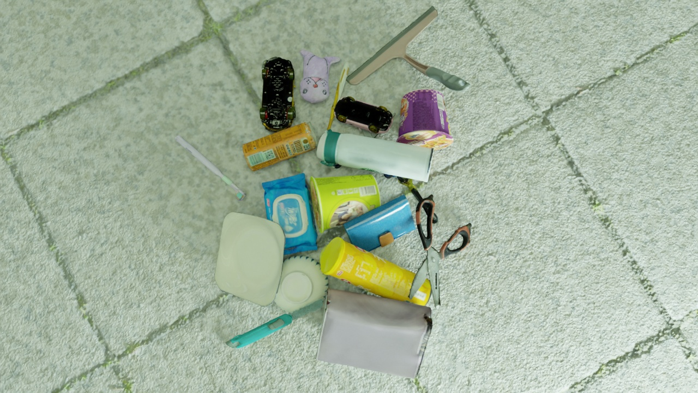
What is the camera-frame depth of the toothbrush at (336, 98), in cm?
103.4
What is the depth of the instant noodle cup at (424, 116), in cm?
99.5
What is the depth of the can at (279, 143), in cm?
100.4
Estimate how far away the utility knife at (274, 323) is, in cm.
96.1
